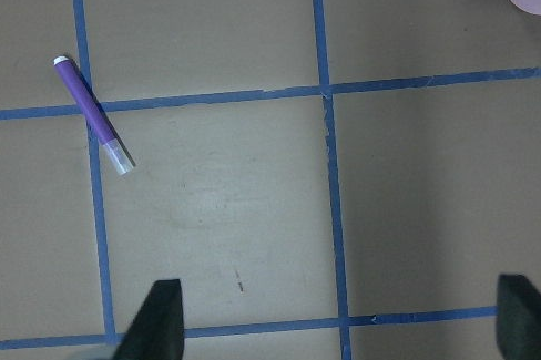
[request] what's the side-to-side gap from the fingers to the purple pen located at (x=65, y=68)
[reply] left 248 mm
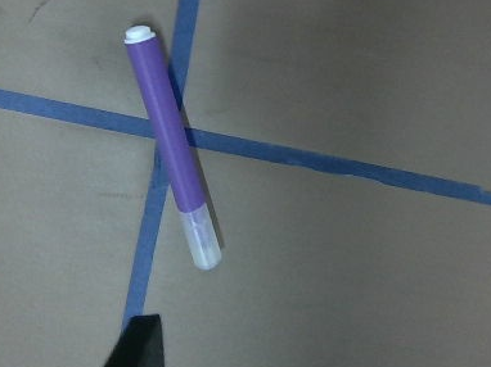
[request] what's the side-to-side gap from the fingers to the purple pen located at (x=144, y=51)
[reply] left 87 mm
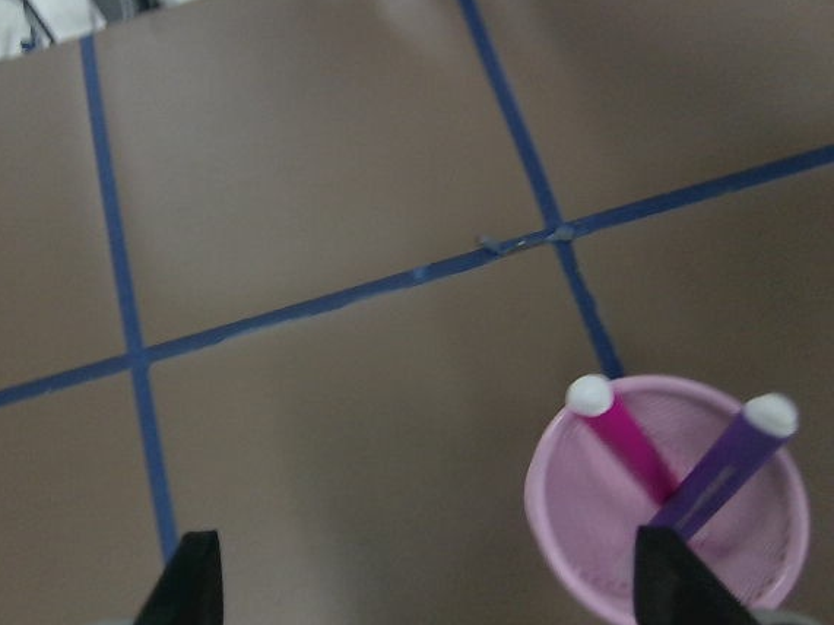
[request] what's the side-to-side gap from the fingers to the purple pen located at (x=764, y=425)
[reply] right 134 mm
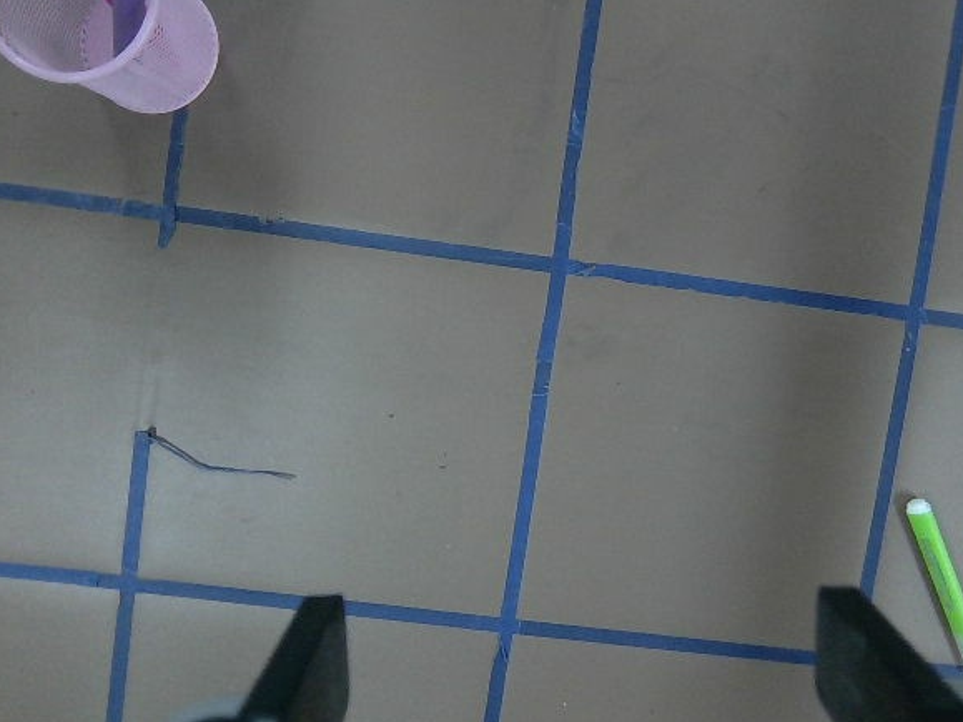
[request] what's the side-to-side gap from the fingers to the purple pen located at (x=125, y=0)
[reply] left 208 mm
